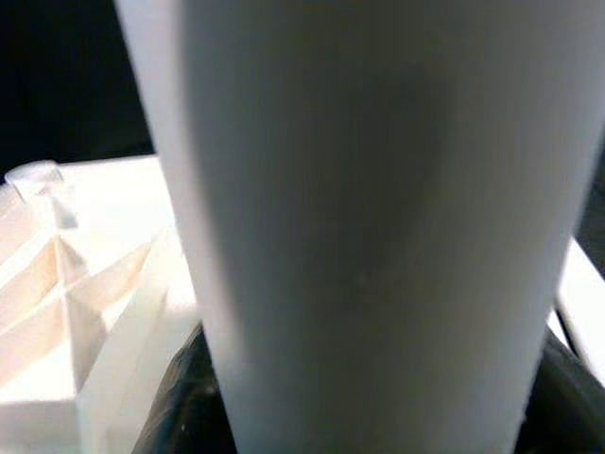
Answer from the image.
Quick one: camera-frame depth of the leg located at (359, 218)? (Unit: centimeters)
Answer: about 4.2 cm
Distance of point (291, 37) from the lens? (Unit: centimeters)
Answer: about 3.6 cm
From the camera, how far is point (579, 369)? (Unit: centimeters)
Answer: about 6.1 cm
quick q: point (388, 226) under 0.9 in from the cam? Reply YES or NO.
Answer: NO
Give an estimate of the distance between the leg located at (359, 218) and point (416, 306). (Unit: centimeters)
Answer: about 1.4 cm
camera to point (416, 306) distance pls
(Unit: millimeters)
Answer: about 47 mm
